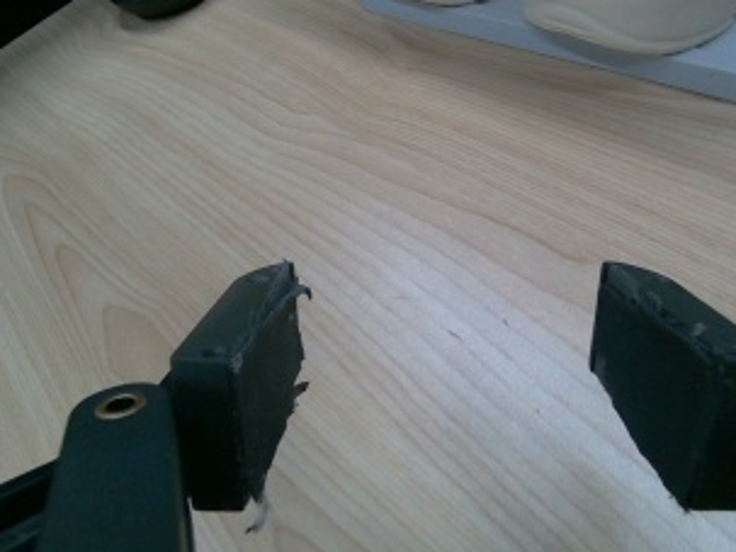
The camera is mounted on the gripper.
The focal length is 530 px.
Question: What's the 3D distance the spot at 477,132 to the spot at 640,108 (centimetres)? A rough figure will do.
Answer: Roughly 7 centimetres.

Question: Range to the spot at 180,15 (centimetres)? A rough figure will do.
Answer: About 37 centimetres.

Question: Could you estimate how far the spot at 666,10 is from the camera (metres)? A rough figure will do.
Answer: Depth: 0.18 metres.

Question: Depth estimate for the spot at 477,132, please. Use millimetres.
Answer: Approximately 224 millimetres.

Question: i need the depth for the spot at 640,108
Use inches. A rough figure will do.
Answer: It's roughly 8 inches from the lens.

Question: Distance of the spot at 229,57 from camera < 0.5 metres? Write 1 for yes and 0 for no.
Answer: 1

